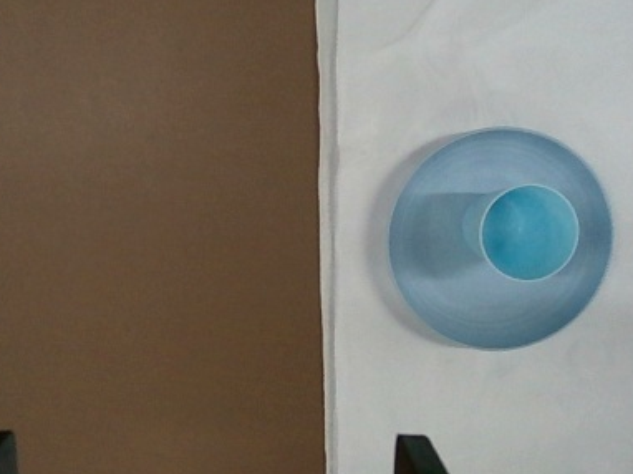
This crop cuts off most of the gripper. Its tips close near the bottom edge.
Would the gripper still be short of the light-blue cup at [522, 229] after advancing 20 cm in the direction it points?
A. Yes
B. No
A. Yes
Would you say the light-blue cup at [522, 229] is left or right of the gripper?
A. right
B. left
A. right
Looking at the wrist feed, should the fingers be moved up or down to point at the light-blue cup at [522, 229]?
A. down
B. up
B. up
